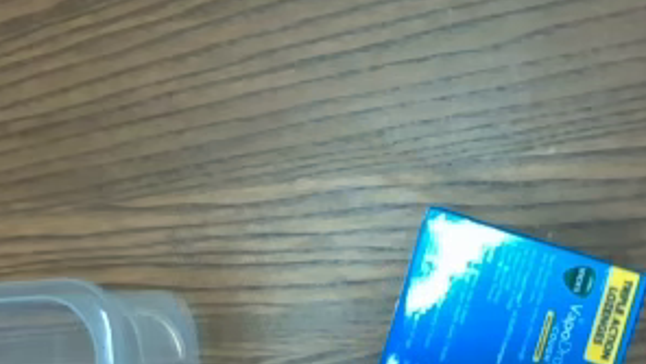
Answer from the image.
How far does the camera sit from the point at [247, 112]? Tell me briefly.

The point at [247, 112] lies at roughly 12.4 inches from the camera.

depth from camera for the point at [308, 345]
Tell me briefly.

The camera sees the point at [308, 345] at a depth of 11.8 inches.

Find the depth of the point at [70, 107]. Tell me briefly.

The point at [70, 107] lies at roughly 13.0 inches from the camera.

